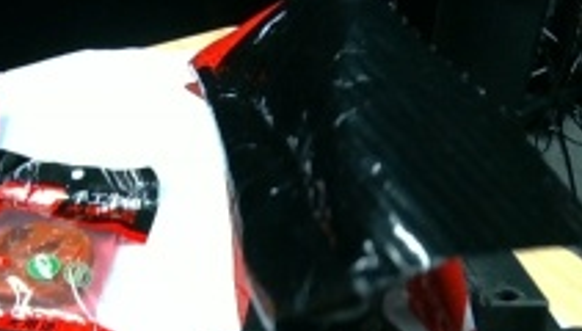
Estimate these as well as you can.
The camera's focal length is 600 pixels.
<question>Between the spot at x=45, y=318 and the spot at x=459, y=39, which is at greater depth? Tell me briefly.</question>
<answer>The spot at x=459, y=39, it's more distant.</answer>
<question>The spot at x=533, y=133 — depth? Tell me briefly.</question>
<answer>I'd say 166.5 centimetres.</answer>
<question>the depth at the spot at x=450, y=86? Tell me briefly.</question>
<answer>I'd say 6.7 centimetres.</answer>
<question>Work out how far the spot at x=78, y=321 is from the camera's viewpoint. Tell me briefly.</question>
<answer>Roughly 32.0 centimetres from the viewpoint.</answer>
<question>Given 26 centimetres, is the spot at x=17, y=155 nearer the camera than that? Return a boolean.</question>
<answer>false</answer>
